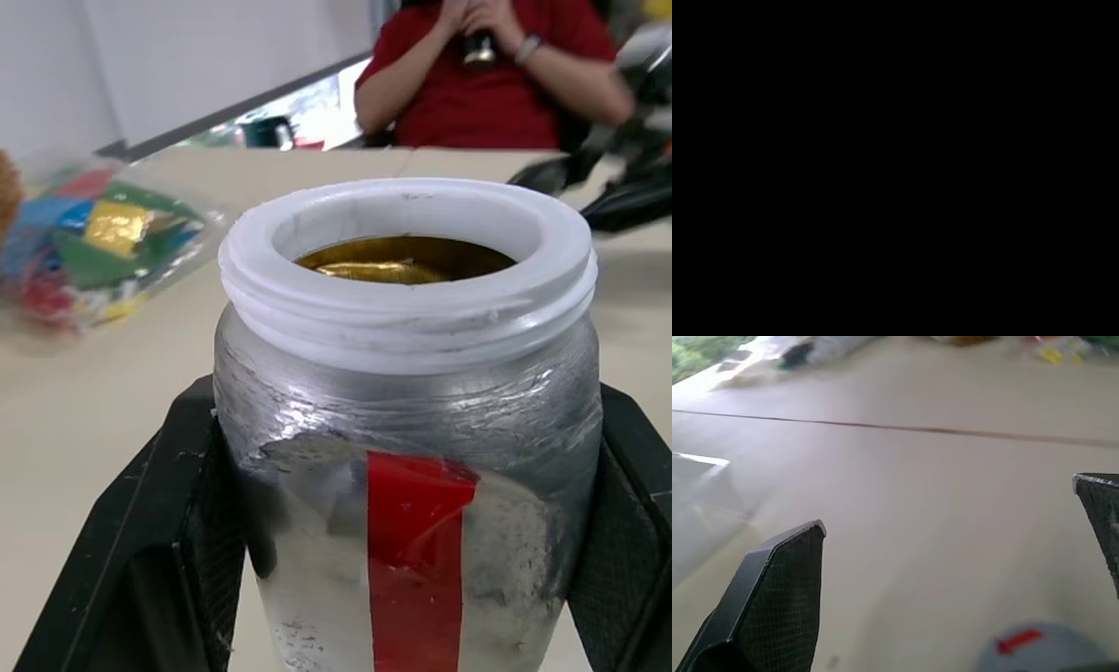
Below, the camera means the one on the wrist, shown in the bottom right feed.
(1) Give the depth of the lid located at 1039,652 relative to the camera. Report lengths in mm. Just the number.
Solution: 124
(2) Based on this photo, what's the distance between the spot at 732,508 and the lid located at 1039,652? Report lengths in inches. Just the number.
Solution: 8.4
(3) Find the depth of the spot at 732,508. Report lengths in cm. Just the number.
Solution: 26.3
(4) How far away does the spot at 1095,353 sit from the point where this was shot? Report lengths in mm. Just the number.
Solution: 314
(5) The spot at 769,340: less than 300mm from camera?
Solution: no
